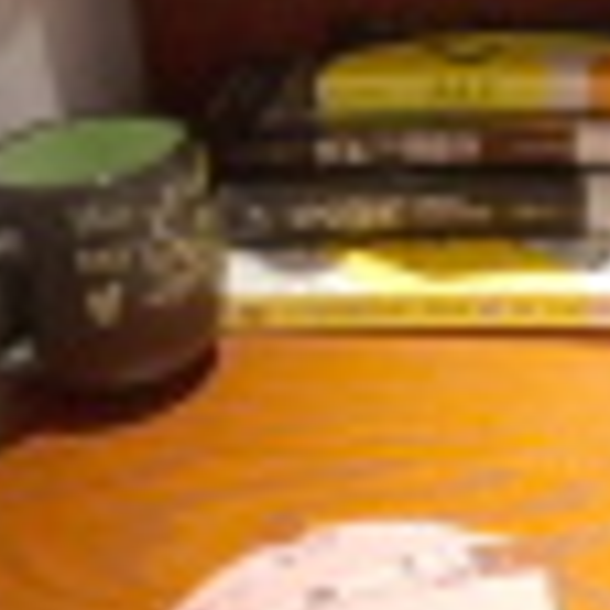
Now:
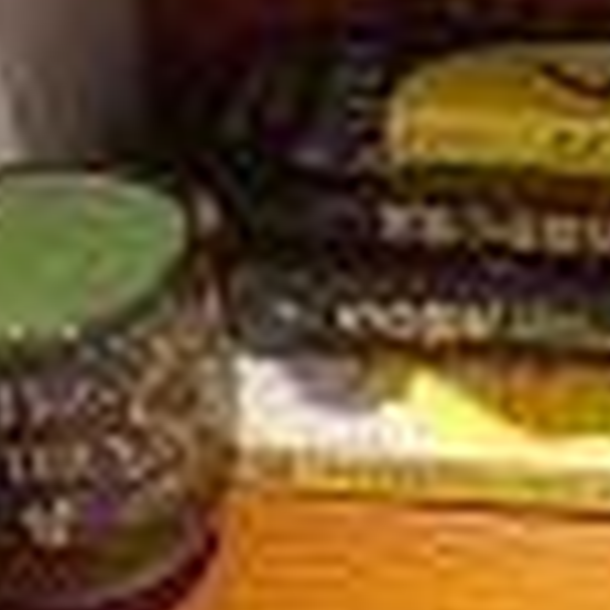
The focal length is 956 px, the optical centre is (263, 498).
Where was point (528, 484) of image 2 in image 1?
[428, 309]
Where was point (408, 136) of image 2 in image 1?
[330, 94]
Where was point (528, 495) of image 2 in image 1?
[430, 318]
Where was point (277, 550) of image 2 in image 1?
[257, 366]
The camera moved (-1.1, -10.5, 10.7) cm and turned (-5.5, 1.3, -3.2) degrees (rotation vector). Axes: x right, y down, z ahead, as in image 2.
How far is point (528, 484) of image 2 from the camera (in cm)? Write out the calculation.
Same point in image 1: (428, 309)
Lens distortion: too large to triangulate
Depth ≈ 26.4 cm
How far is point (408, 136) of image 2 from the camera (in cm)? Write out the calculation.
Same point in image 1: (330, 94)
Lens distortion: too large to triangulate
Depth ≈ 27.5 cm
